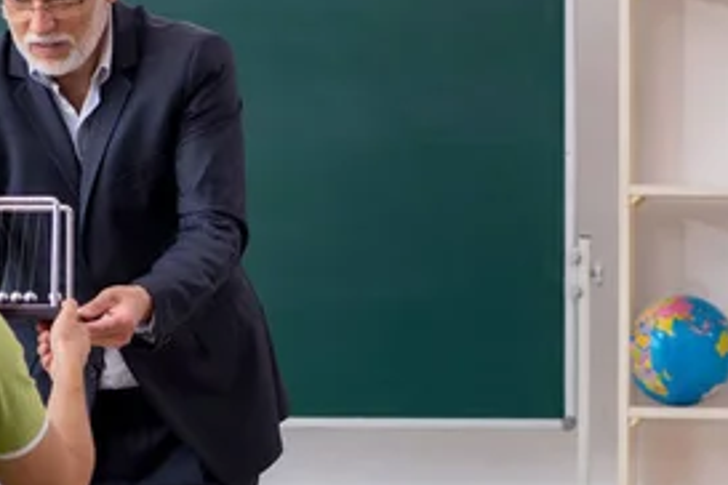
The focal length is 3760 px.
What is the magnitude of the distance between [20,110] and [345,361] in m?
2.60

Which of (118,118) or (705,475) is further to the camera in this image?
(705,475)

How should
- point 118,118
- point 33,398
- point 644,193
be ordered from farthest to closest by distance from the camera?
point 644,193 → point 118,118 → point 33,398

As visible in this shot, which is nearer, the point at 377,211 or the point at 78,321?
the point at 78,321

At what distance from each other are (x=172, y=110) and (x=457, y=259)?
2.55m

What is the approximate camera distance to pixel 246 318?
5307 millimetres

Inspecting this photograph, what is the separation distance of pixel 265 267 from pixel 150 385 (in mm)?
2654

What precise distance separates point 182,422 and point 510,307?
2.59 metres

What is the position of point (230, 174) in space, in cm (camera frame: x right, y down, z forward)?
(-18, -9, 521)

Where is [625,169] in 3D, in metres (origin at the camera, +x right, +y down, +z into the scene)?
(0.52, -0.15, 7.52)

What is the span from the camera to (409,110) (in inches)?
303

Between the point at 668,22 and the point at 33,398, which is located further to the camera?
the point at 668,22

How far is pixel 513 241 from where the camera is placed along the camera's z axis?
766cm

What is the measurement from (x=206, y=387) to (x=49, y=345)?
59 centimetres

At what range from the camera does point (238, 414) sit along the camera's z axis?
5.26 meters

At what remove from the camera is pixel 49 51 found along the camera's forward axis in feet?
16.5

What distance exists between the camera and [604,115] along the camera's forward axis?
7899mm

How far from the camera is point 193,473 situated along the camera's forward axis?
522 centimetres

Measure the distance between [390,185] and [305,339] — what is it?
363 mm

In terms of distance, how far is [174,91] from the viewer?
518cm

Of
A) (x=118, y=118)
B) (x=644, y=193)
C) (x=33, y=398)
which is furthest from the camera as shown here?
(x=644, y=193)

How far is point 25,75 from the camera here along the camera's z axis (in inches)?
204

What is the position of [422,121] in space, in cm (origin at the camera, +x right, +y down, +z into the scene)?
(12, -25, 769)
